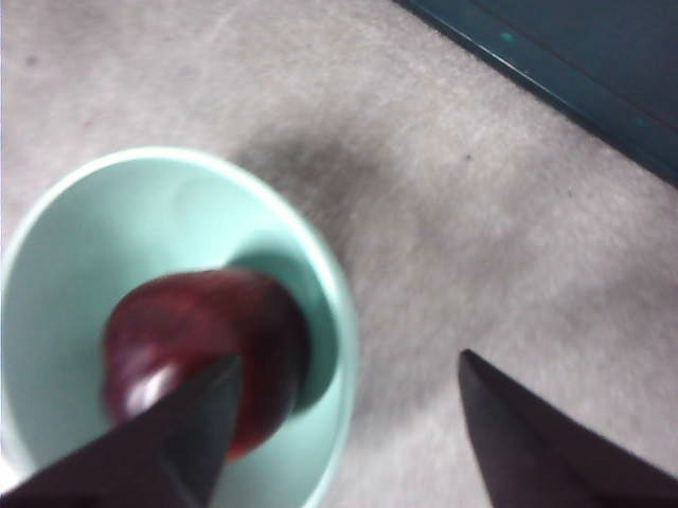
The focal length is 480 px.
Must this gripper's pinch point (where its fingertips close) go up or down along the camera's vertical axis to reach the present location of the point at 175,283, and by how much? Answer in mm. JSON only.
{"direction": "up", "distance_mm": 20}

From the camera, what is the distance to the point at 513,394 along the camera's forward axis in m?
0.096

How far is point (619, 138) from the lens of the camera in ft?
0.476

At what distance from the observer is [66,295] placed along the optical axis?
0.155 meters

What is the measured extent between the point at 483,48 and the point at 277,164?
0.083m

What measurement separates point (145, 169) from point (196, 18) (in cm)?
8.6

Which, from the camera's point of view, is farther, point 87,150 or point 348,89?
point 87,150

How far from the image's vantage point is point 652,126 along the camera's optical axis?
143 millimetres

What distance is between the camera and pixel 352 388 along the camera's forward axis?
118 millimetres

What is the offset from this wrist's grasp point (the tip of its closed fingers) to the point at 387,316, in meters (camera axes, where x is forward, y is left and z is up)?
(0.050, -0.013, 0.006)

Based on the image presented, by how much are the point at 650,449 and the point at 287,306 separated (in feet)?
0.406

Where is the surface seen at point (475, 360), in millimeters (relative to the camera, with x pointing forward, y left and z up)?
(113, -30, -26)

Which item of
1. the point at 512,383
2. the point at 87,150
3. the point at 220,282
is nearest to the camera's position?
the point at 512,383

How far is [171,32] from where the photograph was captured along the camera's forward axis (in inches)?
7.64

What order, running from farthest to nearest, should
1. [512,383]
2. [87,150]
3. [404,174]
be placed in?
1. [87,150]
2. [404,174]
3. [512,383]

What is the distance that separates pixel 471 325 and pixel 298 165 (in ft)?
0.282

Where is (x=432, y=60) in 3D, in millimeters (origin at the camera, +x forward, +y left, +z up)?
(165, -29, 66)

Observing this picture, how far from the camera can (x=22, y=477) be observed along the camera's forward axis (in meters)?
0.149

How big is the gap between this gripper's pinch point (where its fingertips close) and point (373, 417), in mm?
62

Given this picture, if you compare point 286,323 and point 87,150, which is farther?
point 87,150

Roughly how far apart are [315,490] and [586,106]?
0.135 m

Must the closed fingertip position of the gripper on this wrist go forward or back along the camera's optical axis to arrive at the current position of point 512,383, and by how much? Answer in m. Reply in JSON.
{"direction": "back", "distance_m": 0.022}

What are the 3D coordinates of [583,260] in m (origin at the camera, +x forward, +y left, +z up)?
(0.154, -0.076, -0.003)

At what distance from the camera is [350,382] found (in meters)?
0.118

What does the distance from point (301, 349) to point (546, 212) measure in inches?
3.65

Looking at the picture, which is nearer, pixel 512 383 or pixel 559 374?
pixel 512 383

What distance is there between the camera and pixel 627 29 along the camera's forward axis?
14.6 cm
